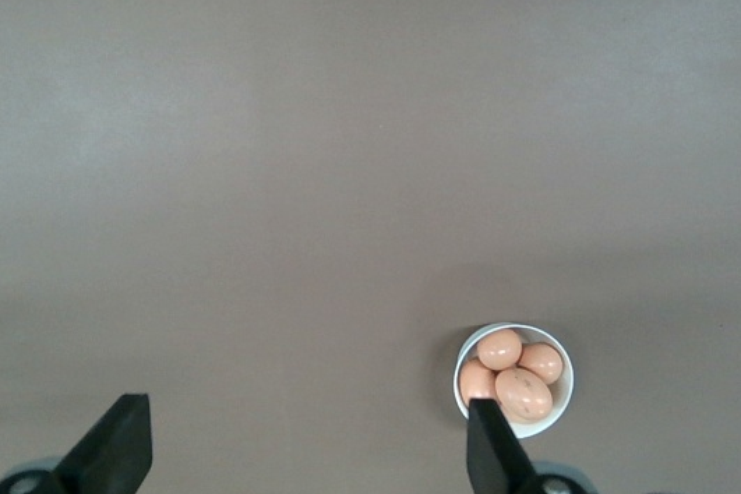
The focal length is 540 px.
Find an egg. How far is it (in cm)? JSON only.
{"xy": [500, 349], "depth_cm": 53.2}
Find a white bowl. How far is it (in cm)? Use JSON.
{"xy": [561, 388], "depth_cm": 55.0}
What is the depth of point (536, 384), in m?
0.511
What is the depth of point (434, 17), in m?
0.546
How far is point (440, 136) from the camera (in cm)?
55.9
